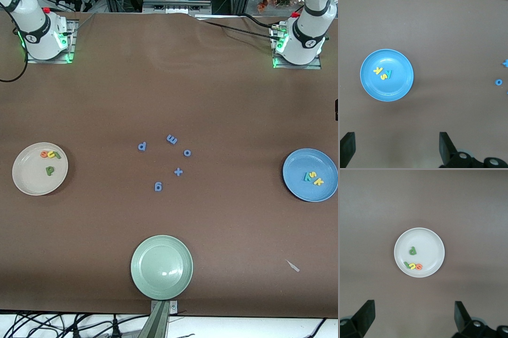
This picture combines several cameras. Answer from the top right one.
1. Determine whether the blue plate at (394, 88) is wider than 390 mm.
no
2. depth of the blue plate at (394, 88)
From the lens, the blue plate at (394, 88) is about 556 mm away.
